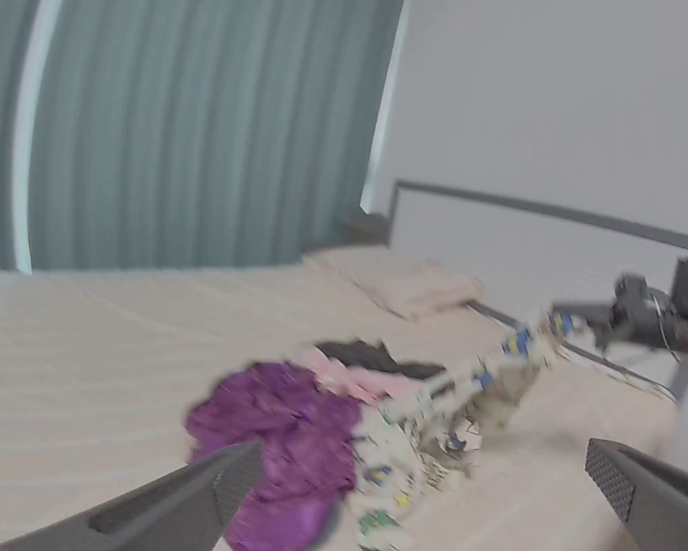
**How much is the distance from the point at <594, 157> to the point at <299, 493>?
a. 94.7 inches b. 45.5 inches c. 21.9 inches**
b. 45.5 inches

**checking depth order, the point at <220, 398> or the point at <594, 157> nearer the camera?
a. the point at <220, 398> b. the point at <594, 157>**
a. the point at <220, 398>

**Camera distance of the point at <443, 213>?
a. 56.1 inches b. 115.8 inches**
a. 56.1 inches

**How far is the point at <275, 318> from where the picture was taken?
a. 25.3 inches b. 39.4 inches**
b. 39.4 inches

**Which has the lower depth value, the point at <529, 165> or the point at <152, 43>?
a. the point at <152, 43> b. the point at <529, 165>**
b. the point at <529, 165>

